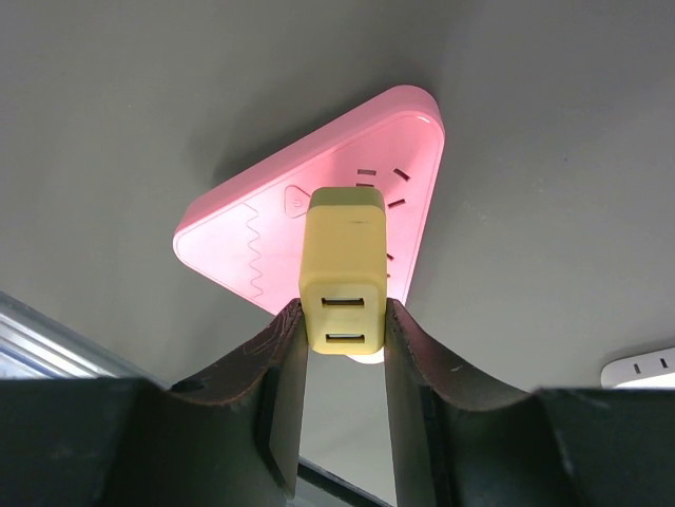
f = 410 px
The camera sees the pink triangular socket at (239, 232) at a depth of 183 millimeters.
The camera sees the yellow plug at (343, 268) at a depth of 123 millimeters.
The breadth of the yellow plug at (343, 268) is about 26 millimeters.
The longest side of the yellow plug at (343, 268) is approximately 57 millimeters.
